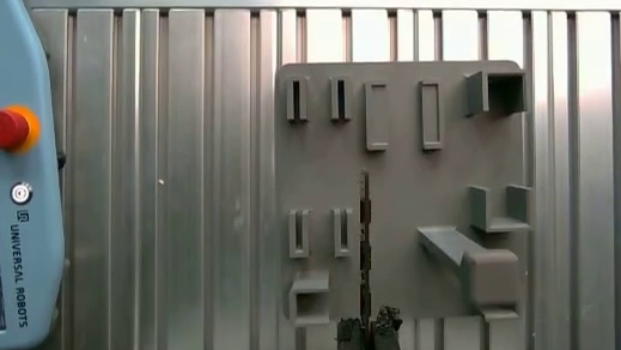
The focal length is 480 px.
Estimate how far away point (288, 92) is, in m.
0.382
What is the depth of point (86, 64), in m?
0.405
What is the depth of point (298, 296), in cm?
38.1
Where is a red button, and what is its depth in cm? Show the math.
Location: (5, 126)
Edge pixels: (5, 109), (5, 149)
Size in the image = 149 - 109 = 40 px
Actual size: about 2.9 cm
Depth = focal length * actual size / size in the image = 480 * 2.9 / 40 = 34.8 cm
